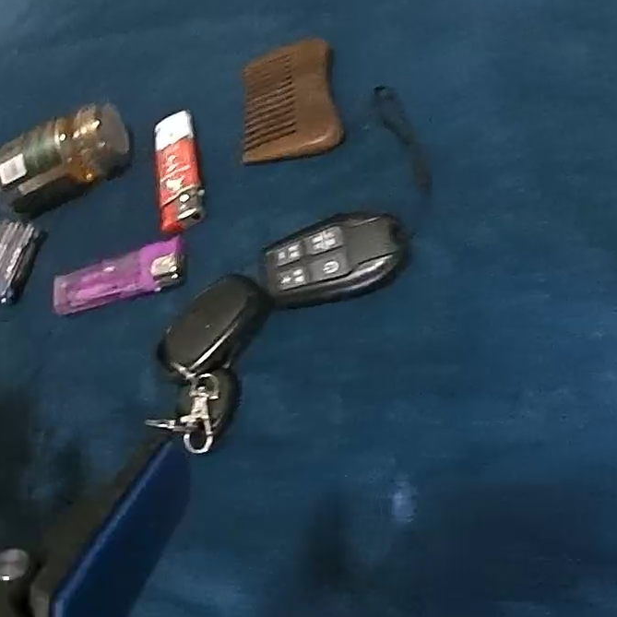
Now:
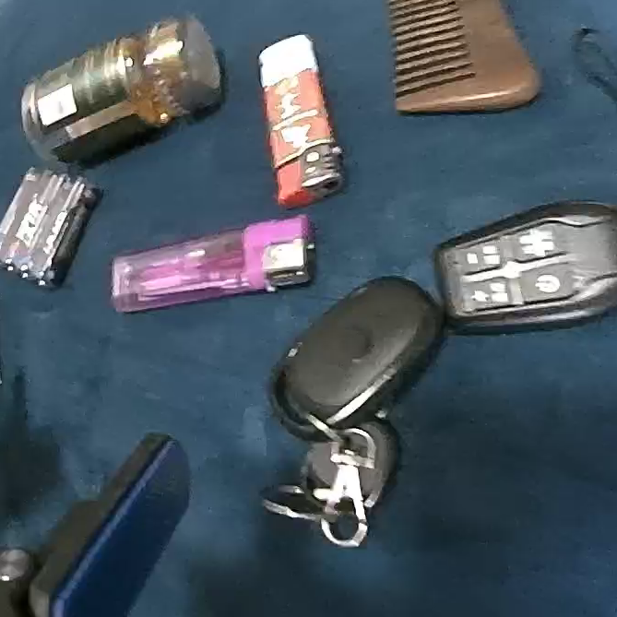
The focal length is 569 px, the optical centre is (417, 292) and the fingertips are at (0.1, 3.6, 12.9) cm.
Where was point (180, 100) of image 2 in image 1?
[99, 164]
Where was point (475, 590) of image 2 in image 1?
[287, 483]
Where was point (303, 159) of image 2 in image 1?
[178, 200]
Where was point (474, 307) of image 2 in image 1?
[283, 288]
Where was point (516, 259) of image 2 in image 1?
[310, 253]
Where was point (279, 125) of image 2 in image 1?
[165, 178]
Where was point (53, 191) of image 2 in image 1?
[11, 233]
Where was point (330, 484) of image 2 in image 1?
[189, 411]
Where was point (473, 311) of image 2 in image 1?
[283, 291]
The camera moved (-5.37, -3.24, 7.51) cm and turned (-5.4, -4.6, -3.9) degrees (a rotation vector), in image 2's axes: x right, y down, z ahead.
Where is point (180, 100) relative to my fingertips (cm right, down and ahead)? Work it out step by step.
In image 1: (99, 164)
Lens distortion: too large to triangulate
Estimated depth ≈ 20.9 cm
Right of the camera ≈ -9.7 cm
Down from the camera ≈ -7.9 cm
Offset = (right, down, depth) - fingertips = (-9.7, -7.9, 20.9) - (0.1, 3.6, 12.9) = (-9.8, -11.5, 8.0) cm
Between the fingers? no
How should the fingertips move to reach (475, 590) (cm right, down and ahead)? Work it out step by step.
In image 1: (287, 483)
Lens distortion: too large to triangulate
Estimated depth ≈ 14.2 cm
Right of the camera ≈ 1.6 cm
Down from the camera ≈ 8.3 cm
Offset = (right, down, depth) - fingertips = (1.6, 8.3, 14.2) - (0.1, 3.6, 12.9) = (1.5, 4.7, 1.3) cm
Between the fingers? no
